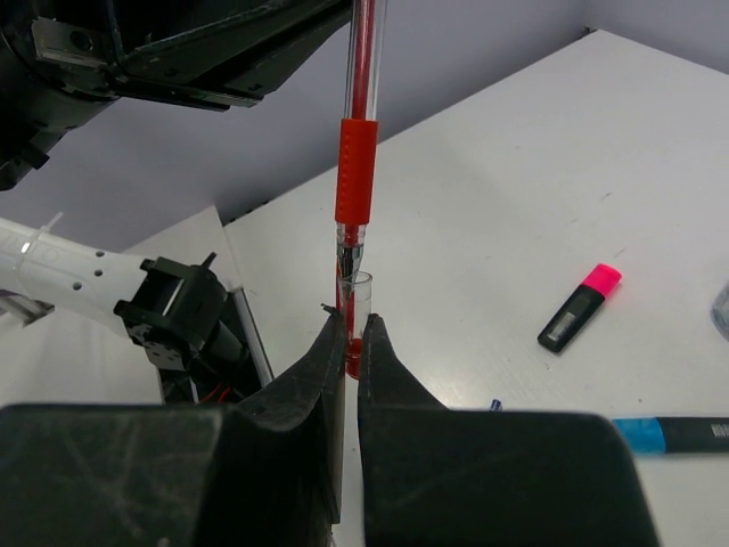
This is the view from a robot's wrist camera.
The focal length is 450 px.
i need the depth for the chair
Can't see any chair.
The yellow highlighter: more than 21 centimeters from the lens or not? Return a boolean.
Not visible.
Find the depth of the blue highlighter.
33.5 centimeters.
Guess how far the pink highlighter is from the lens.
42.1 centimeters.
